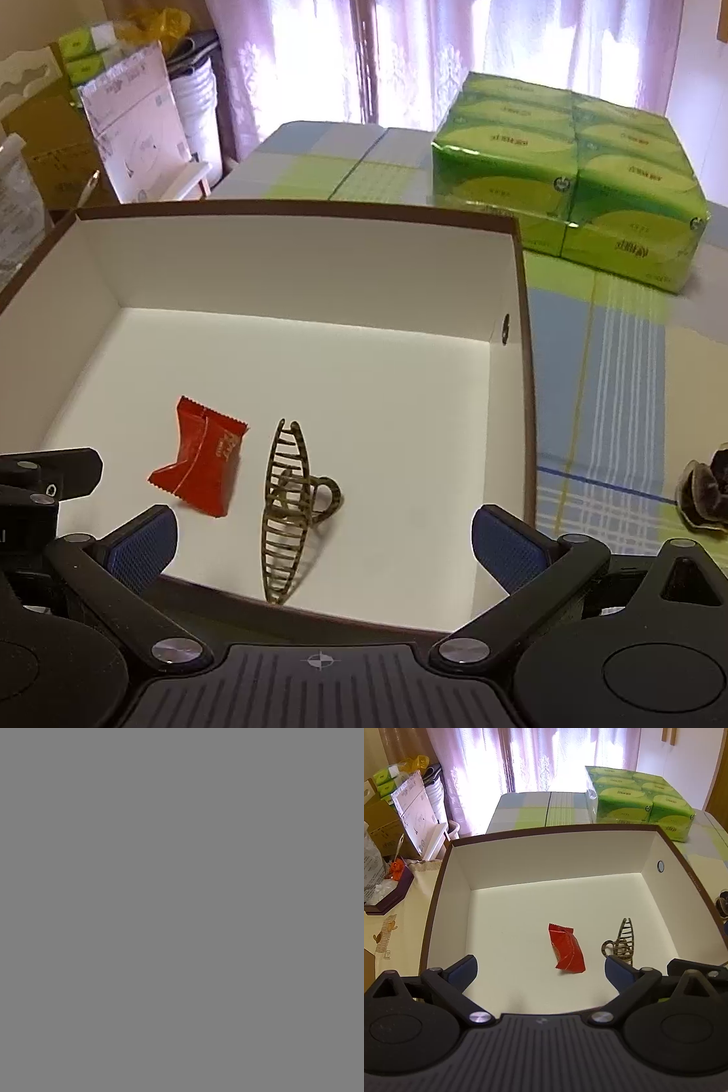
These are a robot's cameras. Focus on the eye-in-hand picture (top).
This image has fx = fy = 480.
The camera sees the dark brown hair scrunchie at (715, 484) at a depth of 25.8 cm.
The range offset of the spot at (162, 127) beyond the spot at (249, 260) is 80.0 cm.
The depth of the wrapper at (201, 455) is 29.1 cm.
